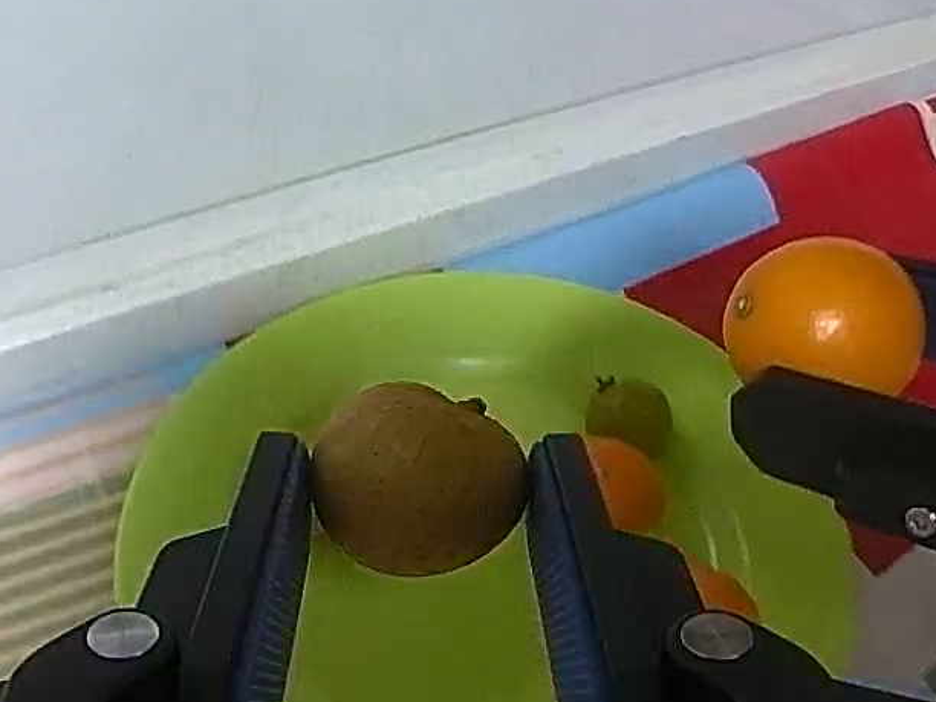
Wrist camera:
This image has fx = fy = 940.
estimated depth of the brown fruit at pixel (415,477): 11.2 centimetres
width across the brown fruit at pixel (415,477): 2.7 centimetres
